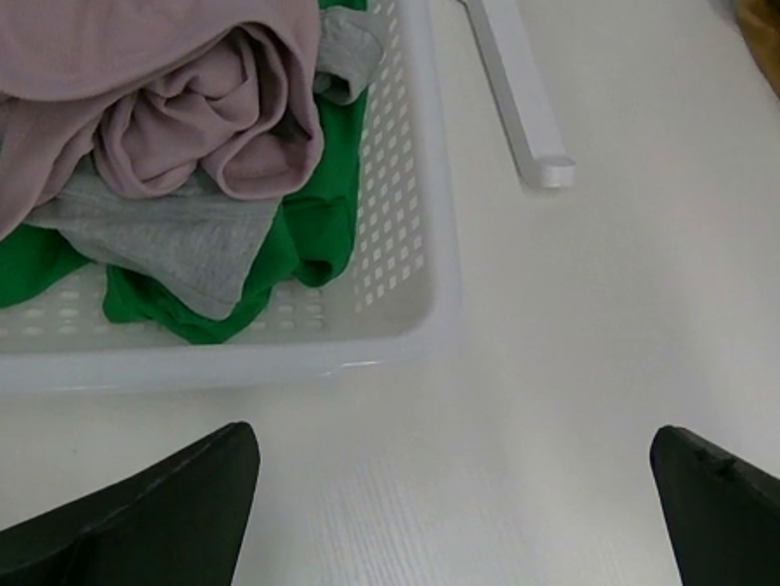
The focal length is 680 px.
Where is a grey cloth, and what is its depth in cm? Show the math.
Position in the image: (351, 44)
Edge pixels: (346, 102), (355, 10)
Size in the image = √((355 - 346)² + (102 - 10)²) = 92 px
Actual size ≈ 4.5 cm
Depth = focal length × actual size / size in the image = 680 × 4.5 / 92 = 33.3 cm
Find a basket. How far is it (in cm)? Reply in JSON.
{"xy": [390, 308], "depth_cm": 34.1}
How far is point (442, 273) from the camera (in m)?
0.317
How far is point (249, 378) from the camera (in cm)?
27.7
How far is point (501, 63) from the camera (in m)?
0.473
